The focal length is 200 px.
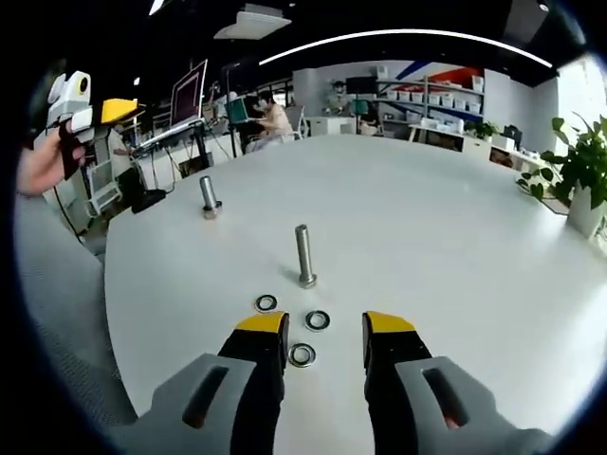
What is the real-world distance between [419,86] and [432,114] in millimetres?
865

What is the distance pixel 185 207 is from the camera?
0.334 metres

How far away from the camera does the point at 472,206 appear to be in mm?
284

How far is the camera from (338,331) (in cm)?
13.0

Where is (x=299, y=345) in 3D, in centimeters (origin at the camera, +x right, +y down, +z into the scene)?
(-1.4, 8.0, 12.0)

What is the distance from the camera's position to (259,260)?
200mm

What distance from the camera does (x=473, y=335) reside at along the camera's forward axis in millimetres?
106

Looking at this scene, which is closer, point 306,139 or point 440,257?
point 440,257

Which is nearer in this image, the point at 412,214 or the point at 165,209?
the point at 412,214

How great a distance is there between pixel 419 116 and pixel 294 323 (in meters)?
5.986

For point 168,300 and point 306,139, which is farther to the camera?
point 306,139

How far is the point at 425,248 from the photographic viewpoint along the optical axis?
0.658ft

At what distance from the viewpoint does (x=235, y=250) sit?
215 millimetres

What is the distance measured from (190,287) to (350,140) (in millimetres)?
865

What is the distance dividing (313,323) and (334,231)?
0.124 meters

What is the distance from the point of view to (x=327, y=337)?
0.412 feet

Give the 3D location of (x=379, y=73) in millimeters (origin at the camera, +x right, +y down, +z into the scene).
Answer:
(1726, -4457, 4336)

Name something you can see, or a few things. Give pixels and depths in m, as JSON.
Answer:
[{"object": "white table", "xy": [446, 237], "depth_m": 0.215}]
